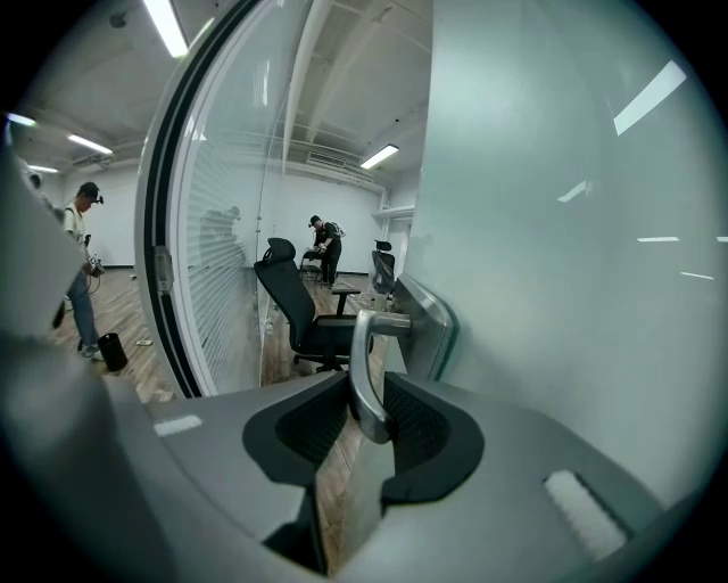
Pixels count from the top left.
how far is it the surface at (325, 344) to the surface at (306, 149) Approximately 3.80 m
Distance of the surface at (400, 194) relative to the surface at (421, 144)? Approximately 1.34 m
Figure out whether the surface at (289, 313) or the surface at (333, 285) is nearer the camera. The surface at (289, 313)
The surface at (306, 149) — depth? Approximately 2.85 m
At what distance from the camera does the surface at (400, 194) appear? Approximately 3.74 m
